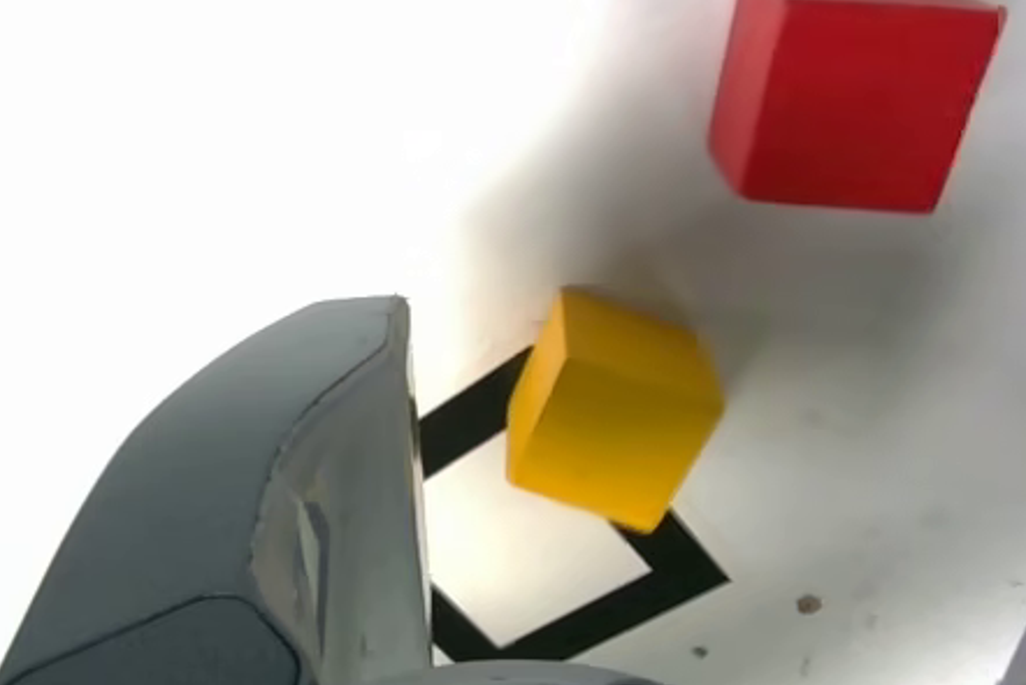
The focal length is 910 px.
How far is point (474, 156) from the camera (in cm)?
22.9
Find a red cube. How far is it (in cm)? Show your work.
Position in the image: (850, 82)
Opposite edges: (723, 70), (967, 115)
Apparent size = √((967 − 723)² + (115 − 70)²) = 248 px
Real size ≈ 5.0 cm
Depth = focal length × real size ÷ apparent size = 910 × 5.0 ÷ 248 = 18.3 cm
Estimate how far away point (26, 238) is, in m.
0.255
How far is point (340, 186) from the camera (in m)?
0.237
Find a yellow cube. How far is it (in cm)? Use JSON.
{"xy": [618, 402], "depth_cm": 21.4}
